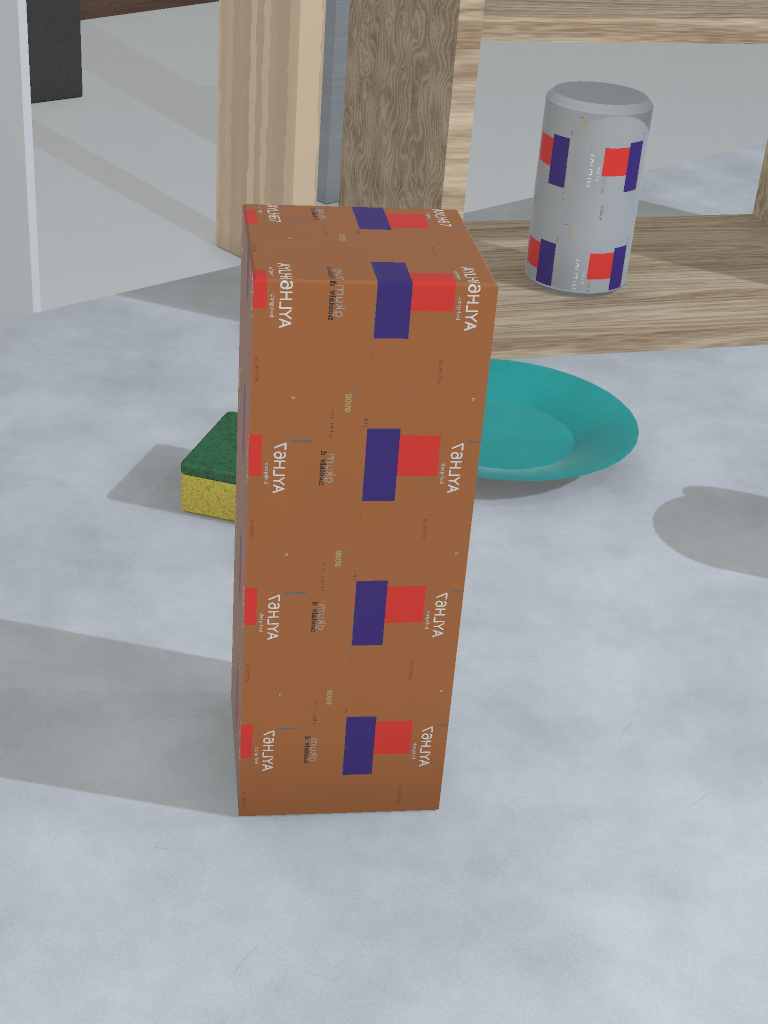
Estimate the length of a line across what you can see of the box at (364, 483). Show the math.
Real span ≈ 20.6 cm
Endpoints: (357, 811), (371, 207)
Span in pixels = sqrt((371 - 357)^2 + (811 - 207)^2) = 604 px
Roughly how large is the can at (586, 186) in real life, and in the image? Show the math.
Real span ≈ 13.3 cm
Endpoints: (571, 295), (602, 82)
Span in pixels = sqrt((602 - 571)^2 + (295 - 82)^2) = 215 px
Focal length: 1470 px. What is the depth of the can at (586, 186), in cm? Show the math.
Distance from the camera = focal length * real span / span in pixels = 1470 * 13.3 / 215 = 90.9 cm
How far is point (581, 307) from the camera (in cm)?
92.0
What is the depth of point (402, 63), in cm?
86.0
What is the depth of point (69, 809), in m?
0.505
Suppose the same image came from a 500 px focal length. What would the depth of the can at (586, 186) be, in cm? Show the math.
Distance from the camera = focal length * real span / span in pixels = 500 * 13.3 / 215 = 30.9 cm
